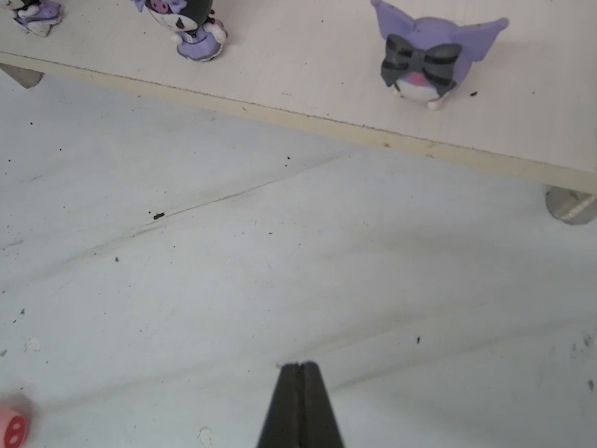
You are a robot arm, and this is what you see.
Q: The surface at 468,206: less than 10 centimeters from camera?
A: no
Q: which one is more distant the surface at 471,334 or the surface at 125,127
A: the surface at 125,127
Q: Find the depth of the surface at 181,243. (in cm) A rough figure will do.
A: 25 centimeters
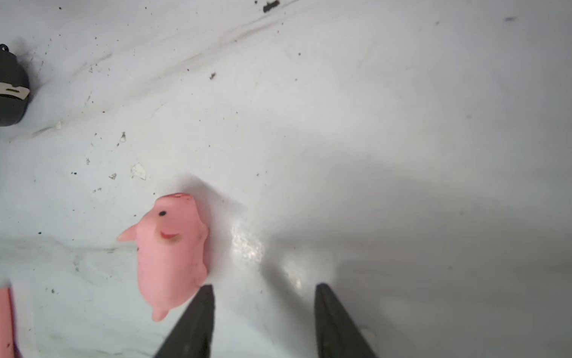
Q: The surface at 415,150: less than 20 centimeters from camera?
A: yes
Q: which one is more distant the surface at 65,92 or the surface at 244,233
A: the surface at 65,92
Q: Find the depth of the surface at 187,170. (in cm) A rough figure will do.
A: 13 centimeters
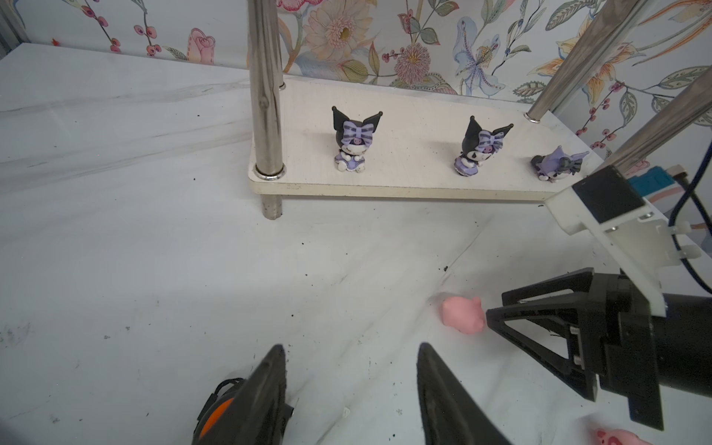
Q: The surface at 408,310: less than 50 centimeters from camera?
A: yes
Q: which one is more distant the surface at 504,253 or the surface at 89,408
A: the surface at 504,253
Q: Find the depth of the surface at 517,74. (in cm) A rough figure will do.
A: 68 centimeters
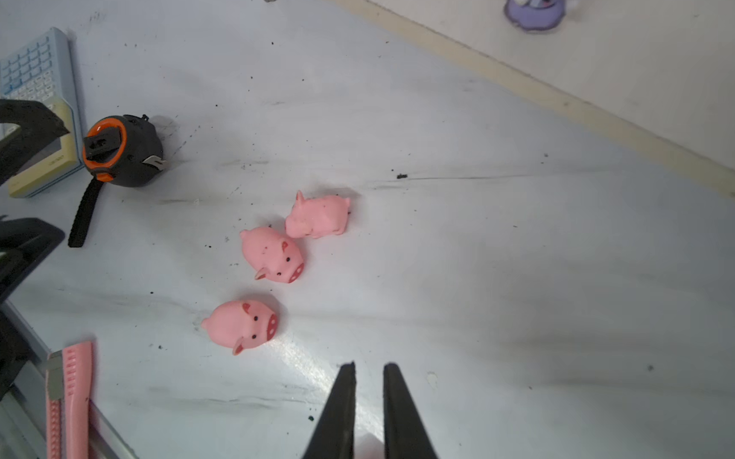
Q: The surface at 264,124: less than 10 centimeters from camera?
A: no
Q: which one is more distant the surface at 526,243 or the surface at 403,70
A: the surface at 403,70
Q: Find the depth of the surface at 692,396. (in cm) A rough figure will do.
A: 17 centimeters
